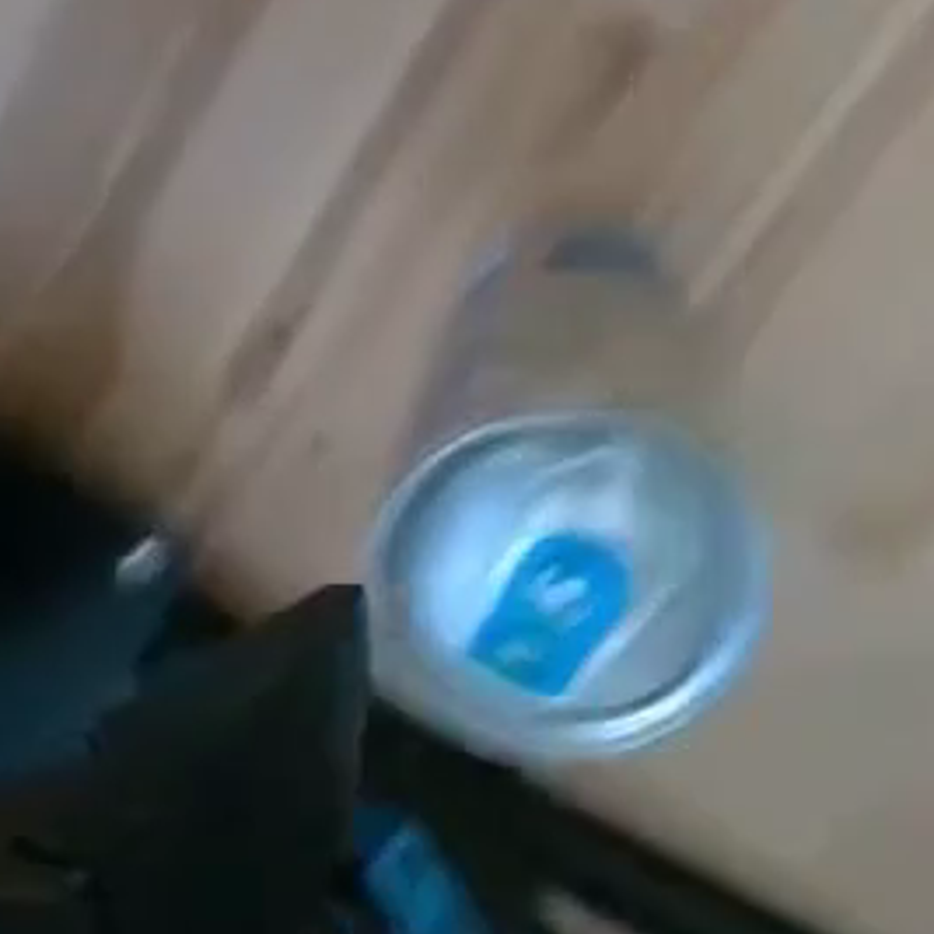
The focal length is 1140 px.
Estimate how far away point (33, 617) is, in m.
0.270
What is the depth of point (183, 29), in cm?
24.7
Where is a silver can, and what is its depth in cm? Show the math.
Position in the image: (564, 550)
Edges: (383, 507), (735, 480)
Size in the image = √((735 − 383)² + (507 − 480)²) = 353 px
True size ≈ 4.6 cm
Distance = focal length × true size / size in the image = 1140 × 4.6 / 353 = 14.9 cm
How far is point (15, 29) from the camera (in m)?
0.246
